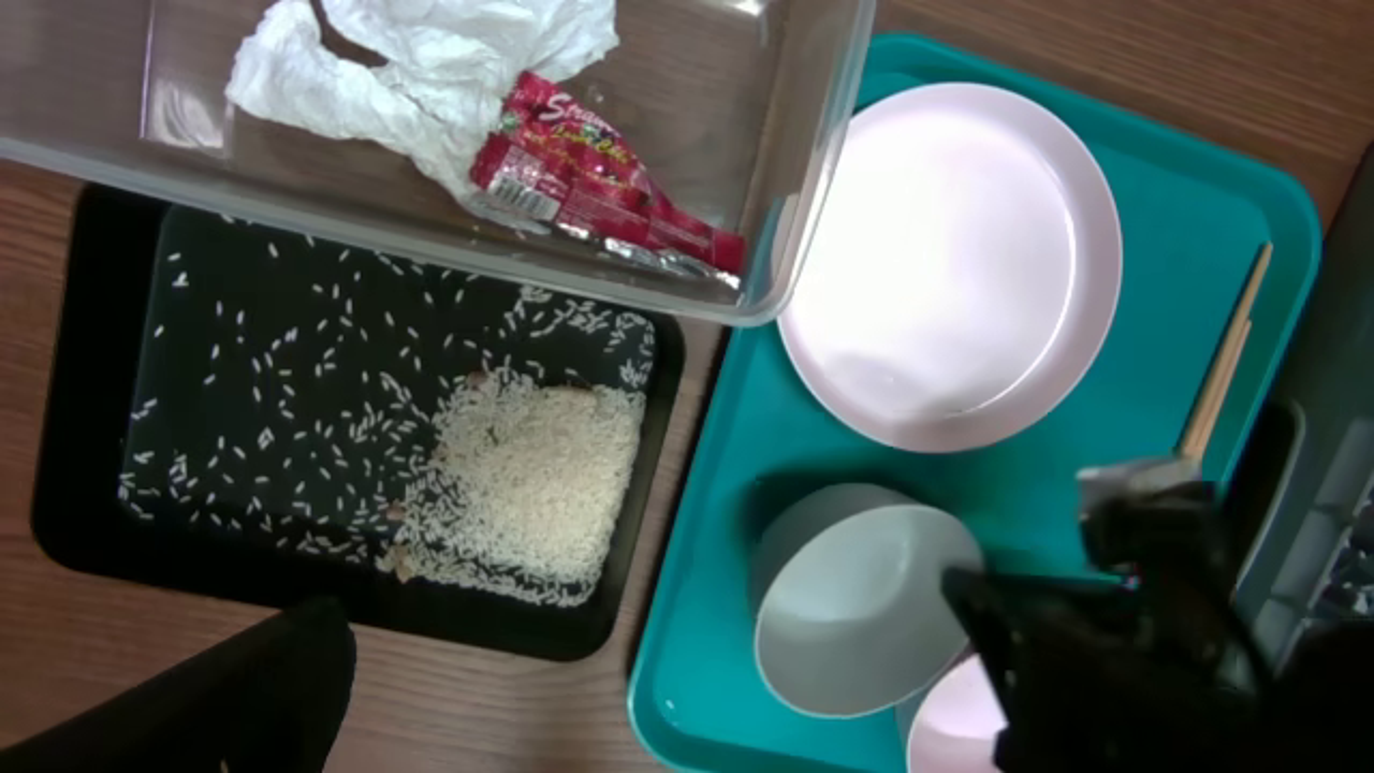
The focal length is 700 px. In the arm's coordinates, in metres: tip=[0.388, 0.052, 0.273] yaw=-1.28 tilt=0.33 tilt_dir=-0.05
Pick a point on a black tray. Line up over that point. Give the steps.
Black tray: pixel (97, 540)
Spot straight below the gripper: (625, 379)
Error right in the picture ≈ -0.263 m
Error up in the picture ≈ -0.081 m
Picture right, in the arm's axes = (cos(yaw), sin(yaw)) = (cos(-1.28), sin(-1.28)) = (0.287, -0.958)
Picture up, in the arm's axes = (-sin(yaw), cos(yaw)) = (0.958, 0.287)
Move = error right × picture right + error up × picture up = -0.263 × (0.287, -0.958) + (-0.081) × (0.958, 0.287) = (-0.153, 0.229) m
Goal = tip + move = (0.388, 0.052) + (-0.153, 0.229) = (0.235, 0.281) m
Distance to move = √((-0.153)² + 0.229²) = 0.275 m
Lined up to begin with (within 0.02 m)? 0.275 ≥ 0.02, so no
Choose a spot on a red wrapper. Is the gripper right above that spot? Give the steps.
Red wrapper: pixel (561, 172)
Spot straight below the gripper: (625, 379)
Error right in the picture ≈ -0.031 m
Error up in the picture ≈ 0.100 m
Picture right, in the arm's axes = (cos(yaw), sin(yaw)) = (cos(-1.28), sin(-1.28)) = (0.287, -0.958)
Picture up, in the arm's axes = (-sin(yaw), cos(yaw)) = (0.958, 0.287)
Move = error right × picture right + error up × picture up = -0.031 × (0.287, -0.958) + 0.100 × (0.958, 0.287) = (0.087, 0.058) m
Goal = tip + move = (0.388, 0.052) + (0.087, 0.058) = (0.475, 0.110) m
Distance to move = √(0.087² + 0.058²) = 0.105 m
Lined up (within 0.02 m)? 0.105 ≥ 0.02, so no
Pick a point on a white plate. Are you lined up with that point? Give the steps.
White plate: pixel (947, 321)
Spot straight below the gripper: (625, 379)
Error right in the picture ≈ 0.173 m
Error up in the picture ≈ 0.032 m
Picture right, in the arm's axes = (cos(yaw), sin(yaw)) = (cos(-1.28), sin(-1.28)) = (0.287, -0.958)
Picture up, in the arm's axes = (-sin(yaw), cos(yaw)) = (0.958, 0.287)
Move = error right × picture right + error up × picture up = 0.173 × (0.287, -0.958) + 0.032 × (0.958, 0.287) = (0.080, -0.157) m
Goal = tip + move = (0.388, 0.052) + (0.080, -0.157) = (0.468, -0.105) m
Distance to move = √(0.080² + (-0.157)²) = 0.176 m
Lined up (within 0.02 m)? 0.176 ≥ 0.02, so no
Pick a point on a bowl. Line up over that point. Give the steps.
Bowl: pixel (861, 636)
Spot straight below the gripper: (625, 379)
Error right in the picture ≈ 0.128 m
Error up in the picture ≈ -0.138 m
Picture right, in the arm's axes = (cos(yaw), sin(yaw)) = (cos(-1.28), sin(-1.28)) = (0.287, -0.958)
Picture up, in the arm's axes = (-sin(yaw), cos(yaw)) = (0.958, 0.287)
Move = error right × picture right + error up × picture up = 0.128 × (0.287, -0.958) + (-0.138) × (0.958, 0.287) = (-0.095, -0.162) m
Goal = tip + move = (0.388, 0.052) + (-0.095, -0.162) = (0.293, -0.110) m
Distance to move = √((-0.095)² + (-0.162)²) = 0.188 m
Lined up to begin with (within 0.02 m)? 0.188 ≥ 0.02, so no
